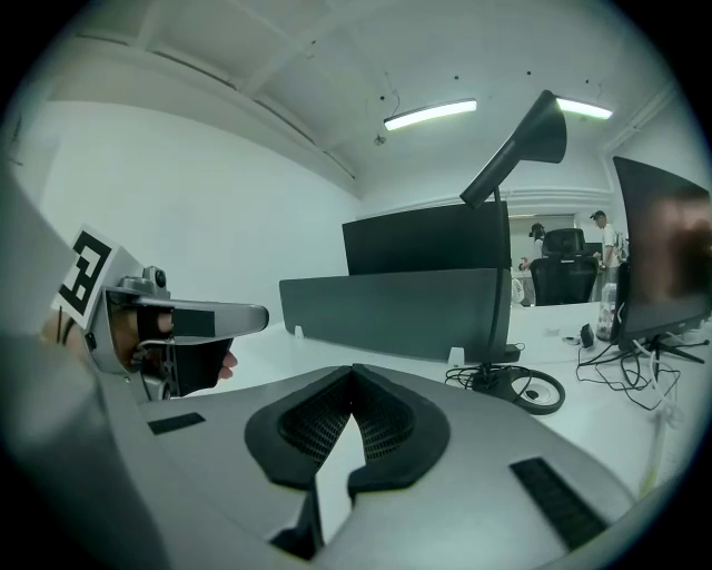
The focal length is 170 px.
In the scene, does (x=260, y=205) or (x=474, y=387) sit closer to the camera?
(x=474, y=387)

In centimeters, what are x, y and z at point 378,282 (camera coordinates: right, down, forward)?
(7.2, 0.2, 46.7)

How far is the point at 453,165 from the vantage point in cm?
246.3

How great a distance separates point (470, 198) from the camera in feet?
0.866

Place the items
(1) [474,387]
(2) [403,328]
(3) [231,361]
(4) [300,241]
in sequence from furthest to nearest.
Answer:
(4) [300,241] → (2) [403,328] → (1) [474,387] → (3) [231,361]

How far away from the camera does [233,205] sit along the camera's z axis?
1.262 m

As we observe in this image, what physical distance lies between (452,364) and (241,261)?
5.359ft

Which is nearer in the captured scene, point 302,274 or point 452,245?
point 452,245

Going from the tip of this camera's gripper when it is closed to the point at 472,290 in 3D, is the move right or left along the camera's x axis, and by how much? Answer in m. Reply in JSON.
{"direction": "right", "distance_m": 0.285}

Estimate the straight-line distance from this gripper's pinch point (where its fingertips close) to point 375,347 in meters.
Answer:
0.432

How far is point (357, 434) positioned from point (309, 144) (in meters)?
3.447

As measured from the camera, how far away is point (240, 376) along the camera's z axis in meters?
0.396

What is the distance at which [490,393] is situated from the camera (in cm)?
23.9

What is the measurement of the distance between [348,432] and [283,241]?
6.060ft

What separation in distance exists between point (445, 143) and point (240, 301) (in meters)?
4.103

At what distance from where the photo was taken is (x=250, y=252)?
141.9 cm

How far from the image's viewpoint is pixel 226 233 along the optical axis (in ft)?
4.000

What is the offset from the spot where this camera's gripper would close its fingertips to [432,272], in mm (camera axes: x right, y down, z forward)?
(201, -76, 283)

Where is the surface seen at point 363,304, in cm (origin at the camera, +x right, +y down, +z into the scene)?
(3.0, 7.0, 50.2)

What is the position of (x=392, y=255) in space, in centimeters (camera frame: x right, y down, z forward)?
(14.3, -9.5, 60.2)

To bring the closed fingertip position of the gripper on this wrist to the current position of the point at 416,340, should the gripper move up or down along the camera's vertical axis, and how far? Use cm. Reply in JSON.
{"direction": "down", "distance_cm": 10.8}

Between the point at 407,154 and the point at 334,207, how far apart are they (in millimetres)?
1989

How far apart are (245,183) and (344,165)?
2614 millimetres

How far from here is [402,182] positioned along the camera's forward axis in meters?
3.035

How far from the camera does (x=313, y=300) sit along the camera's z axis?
609 mm

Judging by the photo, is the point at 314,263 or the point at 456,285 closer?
the point at 456,285

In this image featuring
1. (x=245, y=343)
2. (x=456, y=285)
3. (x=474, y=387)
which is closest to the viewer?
(x=474, y=387)
